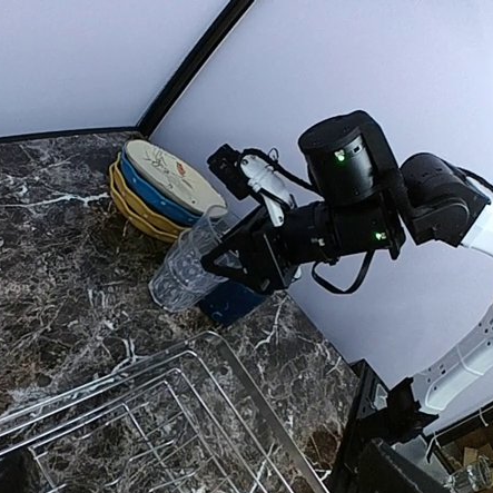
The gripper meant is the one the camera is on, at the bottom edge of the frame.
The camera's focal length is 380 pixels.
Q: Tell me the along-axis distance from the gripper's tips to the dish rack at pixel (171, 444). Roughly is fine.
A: 0.21m
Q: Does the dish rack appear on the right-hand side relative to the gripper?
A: no
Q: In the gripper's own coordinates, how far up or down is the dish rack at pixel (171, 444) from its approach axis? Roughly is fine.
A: down by 0.24m
